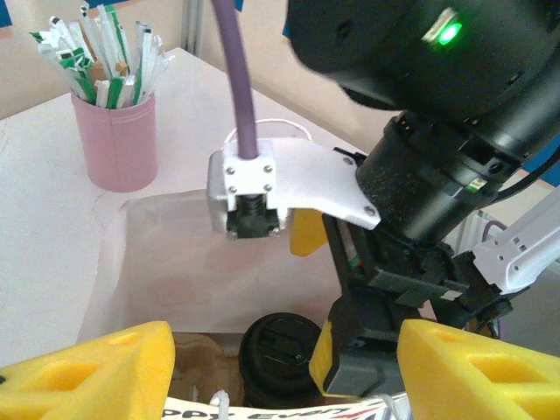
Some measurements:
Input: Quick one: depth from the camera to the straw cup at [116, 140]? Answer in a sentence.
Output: The straw cup at [116, 140] lies at roughly 45.9 centimetres from the camera.
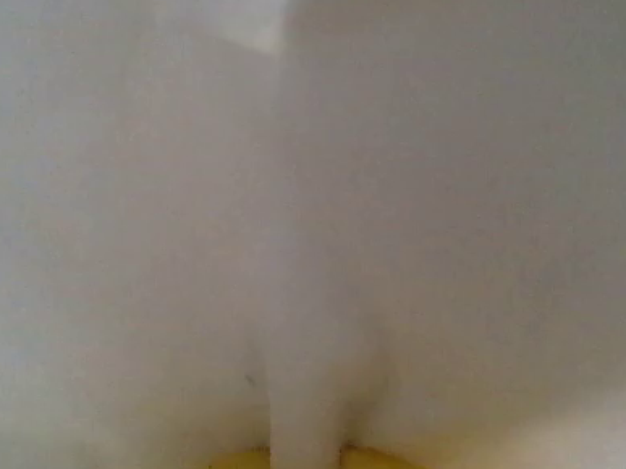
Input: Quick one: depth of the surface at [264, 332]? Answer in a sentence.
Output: The surface at [264, 332] lies at roughly 8.1 centimetres from the camera.
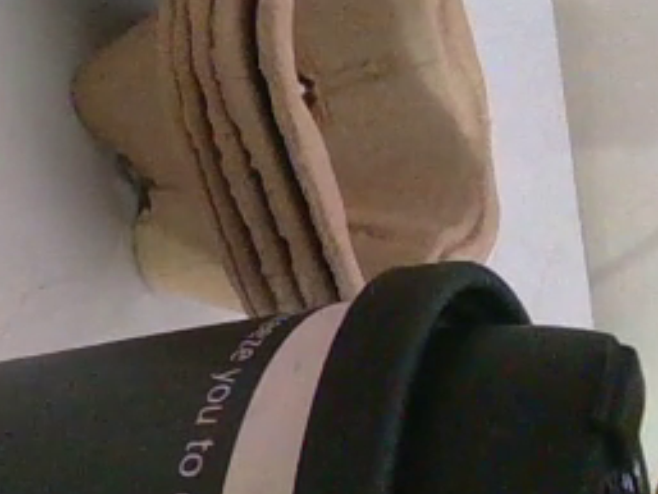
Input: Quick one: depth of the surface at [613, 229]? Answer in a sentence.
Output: The surface at [613, 229] lies at roughly 72.8 centimetres from the camera.
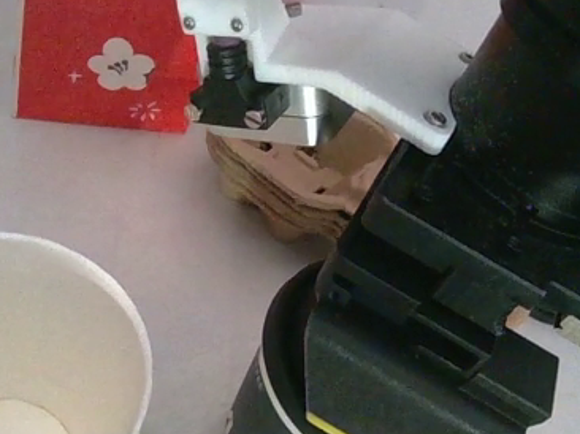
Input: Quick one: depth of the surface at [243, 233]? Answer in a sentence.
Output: The surface at [243, 233] lies at roughly 39.2 centimetres from the camera.
